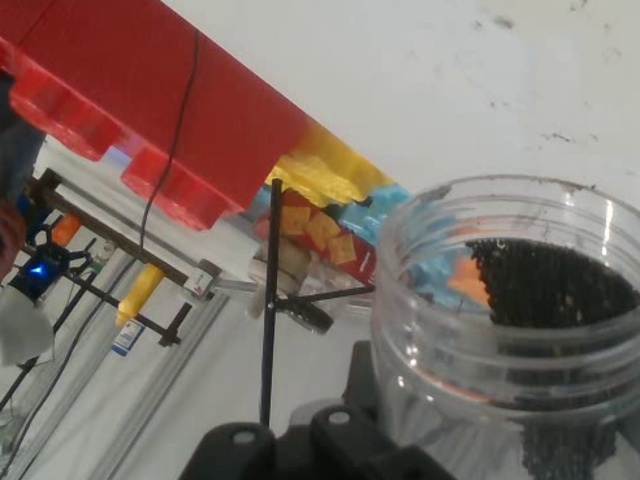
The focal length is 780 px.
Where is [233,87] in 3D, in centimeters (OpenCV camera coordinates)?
(-9.8, -17.3, 89.6)

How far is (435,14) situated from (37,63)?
0.535 metres

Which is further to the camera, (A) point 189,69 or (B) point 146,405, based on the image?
(B) point 146,405

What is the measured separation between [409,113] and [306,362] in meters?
1.293

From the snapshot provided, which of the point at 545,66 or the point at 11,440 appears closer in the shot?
the point at 545,66

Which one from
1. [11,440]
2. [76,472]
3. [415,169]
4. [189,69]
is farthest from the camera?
[11,440]

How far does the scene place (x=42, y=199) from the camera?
6.765 feet

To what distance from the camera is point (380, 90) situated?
566mm

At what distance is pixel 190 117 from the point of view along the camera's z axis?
880 millimetres

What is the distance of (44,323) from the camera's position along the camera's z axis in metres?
1.447

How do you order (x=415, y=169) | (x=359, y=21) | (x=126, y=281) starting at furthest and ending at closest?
1. (x=126, y=281)
2. (x=415, y=169)
3. (x=359, y=21)

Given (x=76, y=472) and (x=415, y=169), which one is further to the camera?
(x=76, y=472)

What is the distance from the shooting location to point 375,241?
1.129 m

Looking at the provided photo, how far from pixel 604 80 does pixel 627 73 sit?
0.053ft

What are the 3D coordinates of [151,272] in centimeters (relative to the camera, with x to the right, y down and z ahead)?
(-44.8, 8.7, 212.8)

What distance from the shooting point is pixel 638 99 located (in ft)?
1.341

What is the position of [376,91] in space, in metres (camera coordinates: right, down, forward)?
(0.041, -0.108, 0.570)

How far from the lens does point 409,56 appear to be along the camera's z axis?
50.1cm

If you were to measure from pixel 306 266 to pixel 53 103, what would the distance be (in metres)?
0.445

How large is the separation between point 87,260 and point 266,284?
0.881m

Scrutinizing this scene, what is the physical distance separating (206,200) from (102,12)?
0.749 feet

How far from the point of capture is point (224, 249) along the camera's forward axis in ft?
5.310

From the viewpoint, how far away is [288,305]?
3.646 ft
